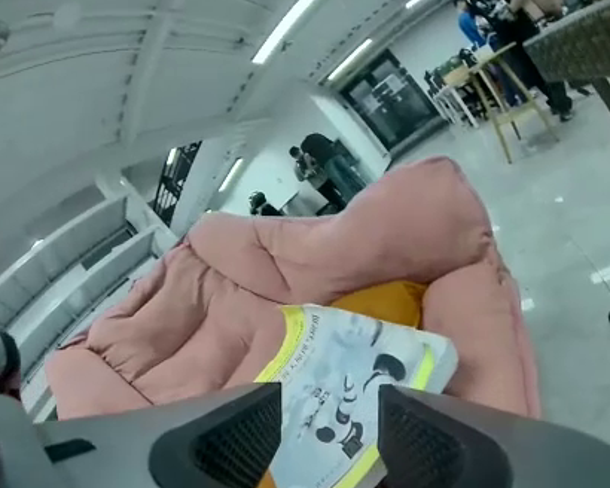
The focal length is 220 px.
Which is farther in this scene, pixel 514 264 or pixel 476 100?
pixel 476 100

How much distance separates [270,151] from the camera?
502.7 centimetres

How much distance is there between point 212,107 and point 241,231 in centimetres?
379.8

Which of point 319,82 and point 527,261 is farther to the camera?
point 319,82

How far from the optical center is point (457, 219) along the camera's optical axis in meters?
0.24

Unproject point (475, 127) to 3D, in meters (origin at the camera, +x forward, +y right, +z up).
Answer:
(2.616, 2.415, 1.800)

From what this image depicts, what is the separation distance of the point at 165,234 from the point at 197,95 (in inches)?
86.94

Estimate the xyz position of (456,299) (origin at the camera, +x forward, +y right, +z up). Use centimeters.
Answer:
(22.1, 17.5, -6.2)

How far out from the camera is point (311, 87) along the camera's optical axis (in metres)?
4.49

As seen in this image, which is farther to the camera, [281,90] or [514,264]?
[281,90]

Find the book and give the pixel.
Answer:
(339, 387)

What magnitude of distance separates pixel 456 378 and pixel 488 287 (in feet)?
0.37

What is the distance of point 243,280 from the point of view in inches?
21.53

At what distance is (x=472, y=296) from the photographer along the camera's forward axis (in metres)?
0.21

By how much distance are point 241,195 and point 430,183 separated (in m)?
5.58

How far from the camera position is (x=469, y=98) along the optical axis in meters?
2.82

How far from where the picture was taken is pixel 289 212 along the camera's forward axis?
5461 mm

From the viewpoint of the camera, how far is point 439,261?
0.831 feet
